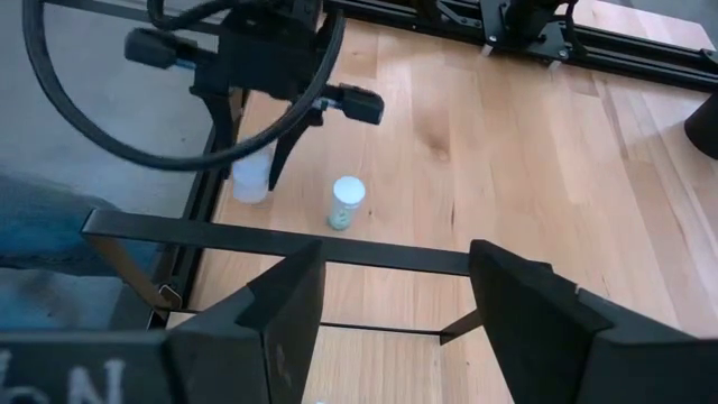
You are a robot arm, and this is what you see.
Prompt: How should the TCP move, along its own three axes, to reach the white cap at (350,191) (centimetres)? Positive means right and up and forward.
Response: (-1.7, -4.4, 19.2)

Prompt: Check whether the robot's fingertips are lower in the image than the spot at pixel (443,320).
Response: no

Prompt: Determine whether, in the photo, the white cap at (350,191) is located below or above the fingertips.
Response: above

